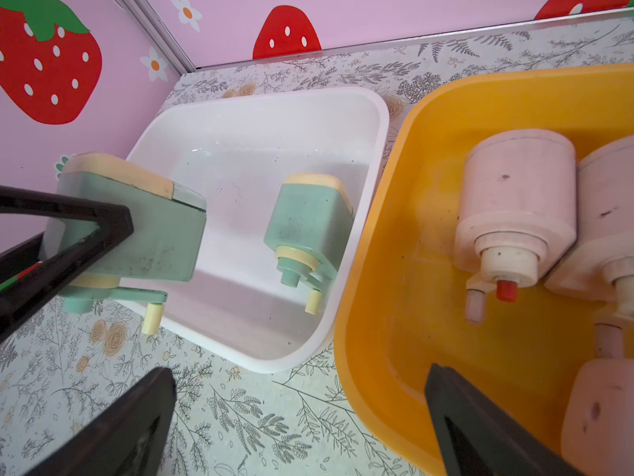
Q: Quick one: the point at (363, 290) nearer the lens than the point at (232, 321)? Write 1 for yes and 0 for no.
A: 1
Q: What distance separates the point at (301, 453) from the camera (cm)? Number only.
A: 21
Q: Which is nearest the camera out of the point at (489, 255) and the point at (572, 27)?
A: point at (489, 255)
